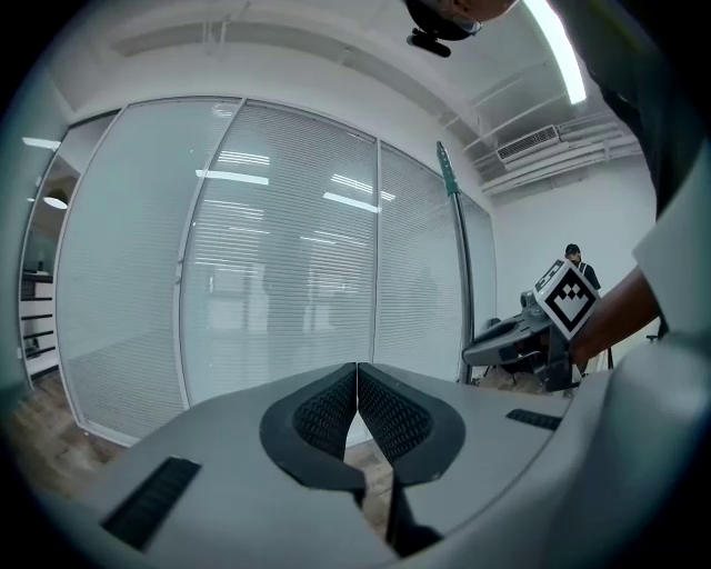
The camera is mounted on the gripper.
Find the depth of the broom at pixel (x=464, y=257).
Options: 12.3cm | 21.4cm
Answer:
21.4cm
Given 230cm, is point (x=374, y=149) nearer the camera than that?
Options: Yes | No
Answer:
Yes
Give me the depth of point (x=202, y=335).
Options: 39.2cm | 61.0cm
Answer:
61.0cm
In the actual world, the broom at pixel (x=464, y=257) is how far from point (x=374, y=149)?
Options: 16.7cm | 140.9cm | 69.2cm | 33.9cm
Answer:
140.9cm
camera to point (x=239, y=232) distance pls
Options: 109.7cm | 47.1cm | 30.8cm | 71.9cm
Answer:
71.9cm
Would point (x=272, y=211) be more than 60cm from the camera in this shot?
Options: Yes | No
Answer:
Yes
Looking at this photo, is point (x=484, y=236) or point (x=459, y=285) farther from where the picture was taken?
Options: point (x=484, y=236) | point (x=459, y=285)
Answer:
point (x=484, y=236)
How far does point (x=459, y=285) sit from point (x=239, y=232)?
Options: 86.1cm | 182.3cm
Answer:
182.3cm
